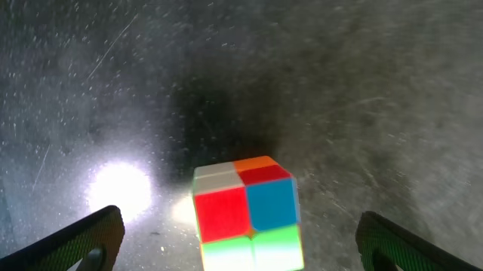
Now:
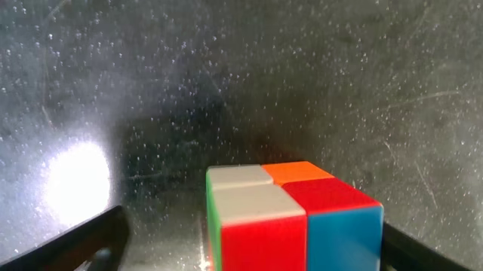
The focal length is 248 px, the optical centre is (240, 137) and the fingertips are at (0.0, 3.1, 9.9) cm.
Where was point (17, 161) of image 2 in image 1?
[74, 168]
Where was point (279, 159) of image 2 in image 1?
[246, 157]
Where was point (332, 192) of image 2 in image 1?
[266, 172]
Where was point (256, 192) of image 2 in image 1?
[221, 177]
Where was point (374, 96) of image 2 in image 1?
[314, 107]
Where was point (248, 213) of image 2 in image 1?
[212, 187]
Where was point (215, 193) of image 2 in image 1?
[198, 180]
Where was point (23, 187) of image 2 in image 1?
[78, 185]
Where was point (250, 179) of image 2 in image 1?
[222, 170]
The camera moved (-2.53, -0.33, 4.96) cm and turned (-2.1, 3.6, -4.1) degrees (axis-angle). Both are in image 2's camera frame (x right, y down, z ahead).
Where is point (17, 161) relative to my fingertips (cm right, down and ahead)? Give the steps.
In image 1: (74, 168)
Lens distortion: small
Corrected for the turn = (74, 168) rotated by (2.1, -3.6, 4.1) degrees = (49, 147)
Shift in x = 49 − 17 = 32 px
Pixels from centre = 49 − 240 = -191 px
Depth = (focal length × move right − pixels from centre × move ahead) / shift = (248 × (-2.53) − (-191) × 4.96) / 32 = (-627.44 − (-947.36)) / 32 = 319.92 / 32 = 10.0 cm
Right of the camera = (x − centre x) × depth / focal length = (17 − 240) × 10.0 / 248 = -9.0 cm
Down from the camera = (y − centre y) × depth / focal length = (161 − 137) × 10.0 / 248 = 1.0 cm
From the fingertips = (right, down, depth) − fingertips = (-9.0, 1.0, 10.0) − (0.0, 3.1, 9.9) = (-9.0, -2.1, 0.1) cm
Between the fingers? no
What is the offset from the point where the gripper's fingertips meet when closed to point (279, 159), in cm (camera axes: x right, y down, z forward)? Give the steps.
In image 1: (246, 157)
Lens distortion: small
Corrected for the turn = (246, 157) rotated by (2.1, -3.6, 4.1) degrees = (229, 148)
Shift in x = 229 − 279 = -50 px
Pixels from centre = 229 − 240 = -11 px
Depth = (focal length × move right − pixels from centre × move ahead) / shift = (248 × (-2.53) − (-11) × 4.96) / (-50) = (-627.44 − (-54.56)) / (-50) = -572.88 / (-50) = 11.5 cm
Right of the camera = (x − centre x) × depth / focal length = (279 − 240) × 11.5 / 248 = 1.8 cm
Down from the camera = (y − centre y) × depth / focal length = (159 − 137) × 11.5 / 248 = 1.0 cm
From the fingertips = (right, down, depth) − fingertips = (1.8, 1.0, 11.5) − (0.0, 3.1, 9.9) = (1.8, -2.1, 1.6) cm
Between the fingers? no
